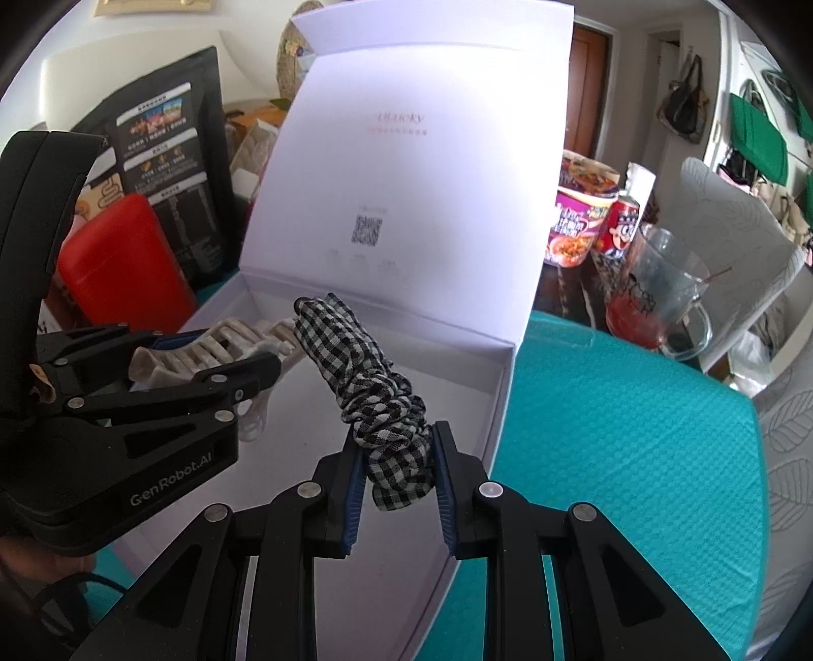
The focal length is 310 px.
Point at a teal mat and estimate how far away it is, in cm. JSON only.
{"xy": [635, 438], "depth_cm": 17.6}
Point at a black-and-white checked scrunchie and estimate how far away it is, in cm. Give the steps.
Position in the image: (366, 377)
Edge pixels: (340, 408), (406, 377)
Apparent size = √((406 - 340)² + (408 - 377)²) = 73 px
Real size ≈ 2.6 cm
Distance = focal length · real size / apparent size = 310 · 2.6 / 73 = 11.0 cm
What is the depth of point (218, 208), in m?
0.26
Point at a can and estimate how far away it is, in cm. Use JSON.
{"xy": [623, 224], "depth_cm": 31.1}
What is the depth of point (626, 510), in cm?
14.6
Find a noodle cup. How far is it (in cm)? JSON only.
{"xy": [580, 229], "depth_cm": 28.6}
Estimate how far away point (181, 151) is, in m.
0.20
